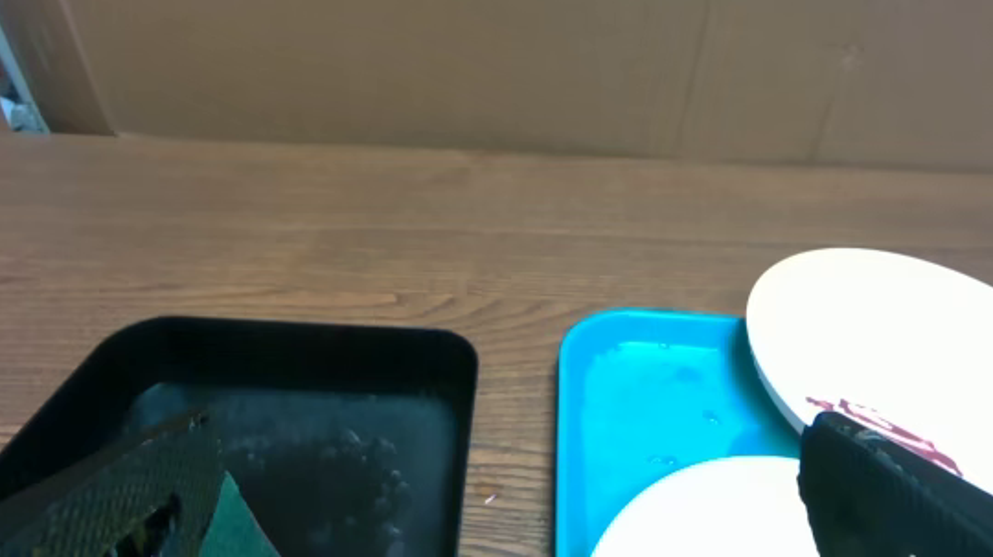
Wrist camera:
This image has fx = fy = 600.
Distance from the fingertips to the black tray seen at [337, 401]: 24.7 centimetres.
